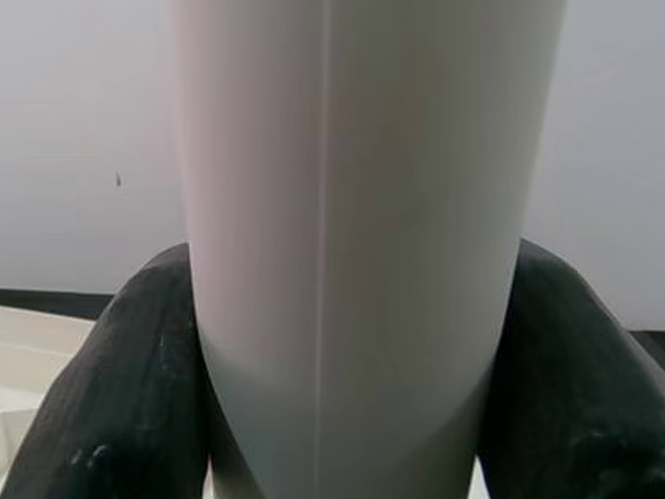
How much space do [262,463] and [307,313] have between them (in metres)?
0.021

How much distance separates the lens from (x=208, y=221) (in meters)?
0.060

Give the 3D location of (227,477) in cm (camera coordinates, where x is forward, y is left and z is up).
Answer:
(7.4, 1.2, -2.6)

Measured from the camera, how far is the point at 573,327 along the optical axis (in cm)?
6.6

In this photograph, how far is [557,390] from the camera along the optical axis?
63 millimetres

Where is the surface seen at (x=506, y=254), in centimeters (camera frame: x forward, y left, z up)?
(6.3, -1.7, 0.0)

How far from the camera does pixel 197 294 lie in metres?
0.066

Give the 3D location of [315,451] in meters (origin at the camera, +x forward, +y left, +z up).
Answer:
(0.066, 0.002, -0.020)

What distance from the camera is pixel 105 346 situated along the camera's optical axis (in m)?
0.063

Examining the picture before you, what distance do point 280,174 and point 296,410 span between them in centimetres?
2.4

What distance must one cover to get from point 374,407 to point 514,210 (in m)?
0.023

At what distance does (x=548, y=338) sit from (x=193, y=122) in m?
0.041

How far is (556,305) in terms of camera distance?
69mm

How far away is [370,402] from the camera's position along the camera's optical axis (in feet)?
0.203

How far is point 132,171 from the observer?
0.554m

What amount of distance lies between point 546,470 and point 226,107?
4.5 cm

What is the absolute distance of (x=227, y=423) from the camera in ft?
0.227

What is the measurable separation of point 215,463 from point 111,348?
0.069 ft
